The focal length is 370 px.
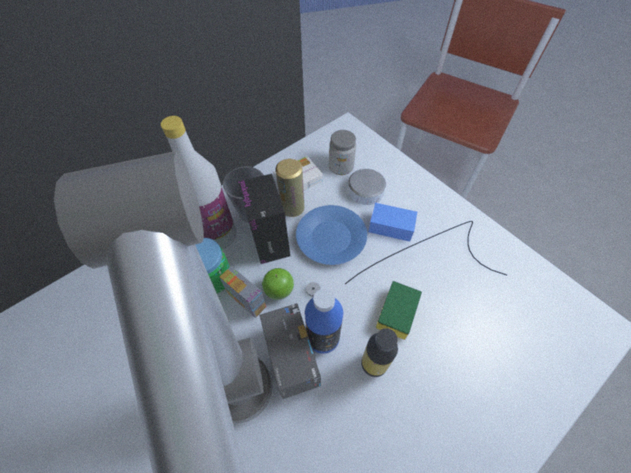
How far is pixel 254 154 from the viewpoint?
118.5cm

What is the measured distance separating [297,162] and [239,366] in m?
0.398

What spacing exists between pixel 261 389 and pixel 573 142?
2.477 meters

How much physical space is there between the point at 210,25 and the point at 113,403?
78.1 centimetres

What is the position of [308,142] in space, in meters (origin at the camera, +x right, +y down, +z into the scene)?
(-0.019, -0.241, 0.938)

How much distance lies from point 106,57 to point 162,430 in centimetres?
74.3

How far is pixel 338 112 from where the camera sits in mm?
2378

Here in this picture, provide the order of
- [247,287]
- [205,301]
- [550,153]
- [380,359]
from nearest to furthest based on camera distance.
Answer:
[205,301]
[380,359]
[247,287]
[550,153]

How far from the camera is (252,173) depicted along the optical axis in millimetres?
767

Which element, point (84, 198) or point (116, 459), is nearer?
point (84, 198)

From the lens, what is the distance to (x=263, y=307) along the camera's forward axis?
69.0cm

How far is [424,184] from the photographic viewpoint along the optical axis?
85.8cm

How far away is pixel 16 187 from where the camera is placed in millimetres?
773

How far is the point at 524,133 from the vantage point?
2.254 m

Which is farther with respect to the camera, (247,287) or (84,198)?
(247,287)

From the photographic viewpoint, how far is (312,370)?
1.843 ft

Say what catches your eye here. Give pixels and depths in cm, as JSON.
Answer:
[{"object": "can", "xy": [366, 186], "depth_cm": 81.2}, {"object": "bottle", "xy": [323, 321], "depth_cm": 53.6}, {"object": "jar", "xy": [341, 152], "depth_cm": 81.1}]

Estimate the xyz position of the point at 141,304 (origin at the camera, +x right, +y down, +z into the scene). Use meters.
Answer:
(-0.124, 0.049, 0.263)
